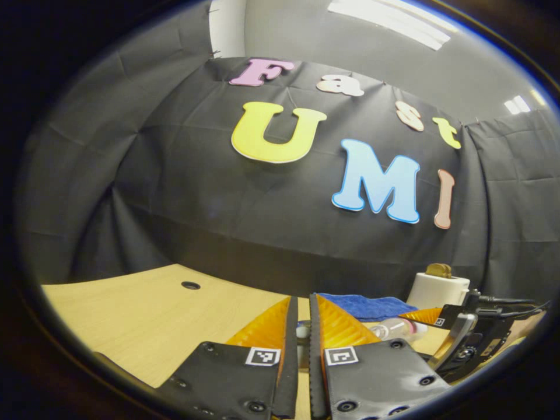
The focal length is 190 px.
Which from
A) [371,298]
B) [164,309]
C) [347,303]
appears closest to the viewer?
[164,309]

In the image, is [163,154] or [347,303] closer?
[347,303]

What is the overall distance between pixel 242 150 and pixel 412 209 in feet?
2.453

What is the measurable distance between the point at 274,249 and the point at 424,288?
0.608 metres

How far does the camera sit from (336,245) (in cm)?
61.9

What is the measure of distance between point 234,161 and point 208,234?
0.322 metres

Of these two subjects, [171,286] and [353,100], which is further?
[353,100]

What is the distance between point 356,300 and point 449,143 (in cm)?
116.6

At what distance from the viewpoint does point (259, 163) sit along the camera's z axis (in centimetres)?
68.3

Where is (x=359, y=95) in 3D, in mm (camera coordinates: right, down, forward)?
(425, -749, 797)

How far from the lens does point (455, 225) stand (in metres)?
0.618

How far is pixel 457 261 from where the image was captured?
560 mm

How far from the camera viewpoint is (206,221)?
0.641 metres

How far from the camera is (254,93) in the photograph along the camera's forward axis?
2.580ft

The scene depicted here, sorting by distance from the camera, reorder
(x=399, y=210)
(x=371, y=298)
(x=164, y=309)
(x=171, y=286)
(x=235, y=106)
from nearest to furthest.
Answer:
1. (x=164, y=309)
2. (x=171, y=286)
3. (x=371, y=298)
4. (x=399, y=210)
5. (x=235, y=106)

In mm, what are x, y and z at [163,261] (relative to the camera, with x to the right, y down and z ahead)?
(-493, 233, 642)

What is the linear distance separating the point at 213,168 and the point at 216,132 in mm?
195

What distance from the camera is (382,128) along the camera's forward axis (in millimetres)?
734

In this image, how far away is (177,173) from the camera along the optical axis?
0.662 metres

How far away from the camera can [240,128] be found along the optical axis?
715mm

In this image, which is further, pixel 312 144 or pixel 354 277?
pixel 312 144

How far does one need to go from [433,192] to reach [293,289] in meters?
0.793

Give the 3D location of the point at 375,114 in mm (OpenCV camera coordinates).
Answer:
(481, -574, 757)
